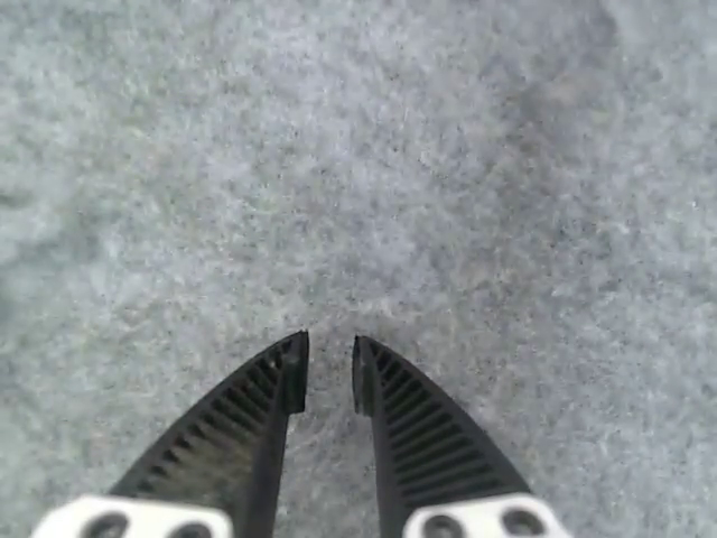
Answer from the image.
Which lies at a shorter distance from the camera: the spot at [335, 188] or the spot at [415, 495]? The spot at [415, 495] is closer to the camera.
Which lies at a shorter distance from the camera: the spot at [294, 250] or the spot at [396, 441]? The spot at [396, 441] is closer to the camera.
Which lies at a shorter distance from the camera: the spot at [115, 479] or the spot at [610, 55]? The spot at [115, 479] is closer to the camera.
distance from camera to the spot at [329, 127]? 13.9 cm, roughly.
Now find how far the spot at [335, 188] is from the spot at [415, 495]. Estimated: 8.2 cm.
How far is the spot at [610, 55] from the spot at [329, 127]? The distance is about 8.7 cm.
